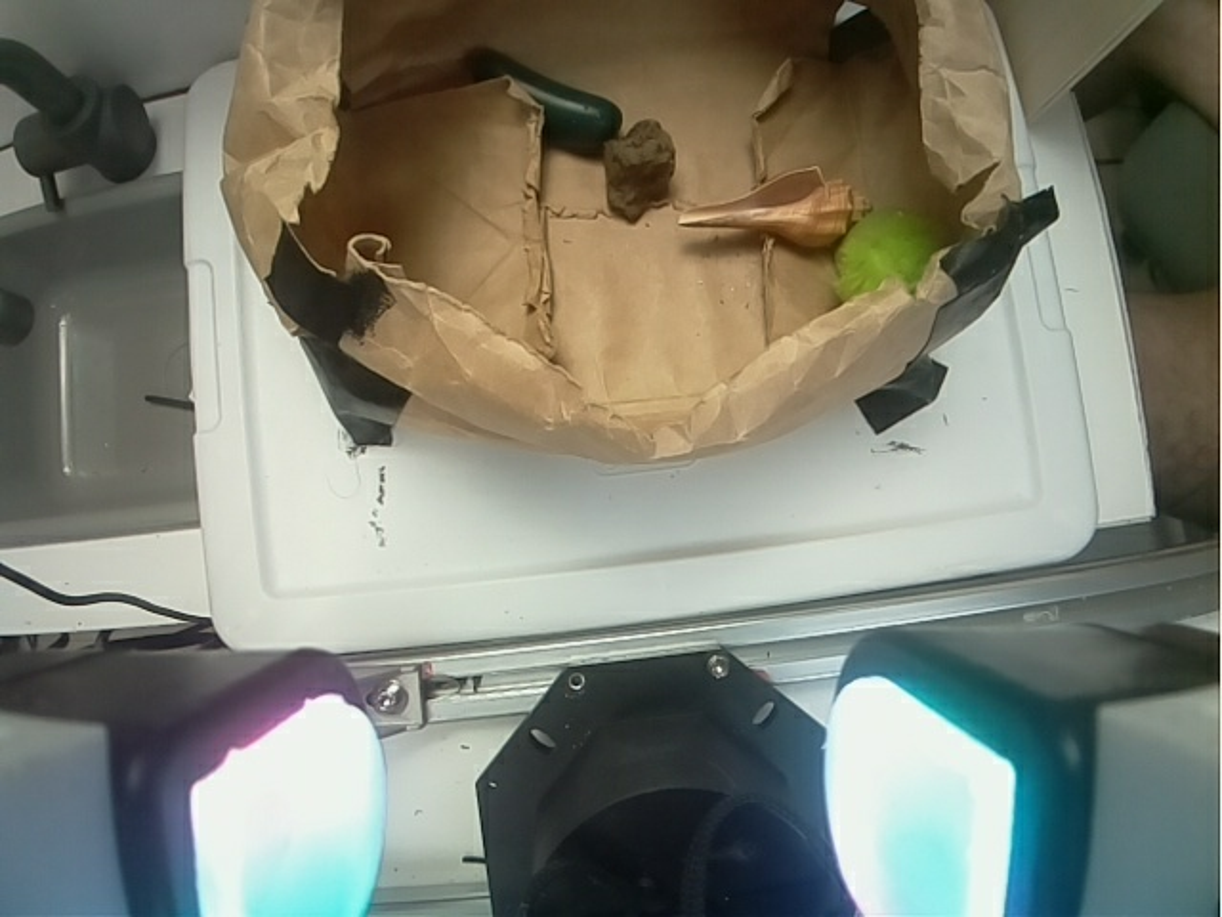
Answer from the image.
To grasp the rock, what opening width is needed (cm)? 3.0 centimeters.
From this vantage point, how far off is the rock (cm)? 27.0 centimeters.
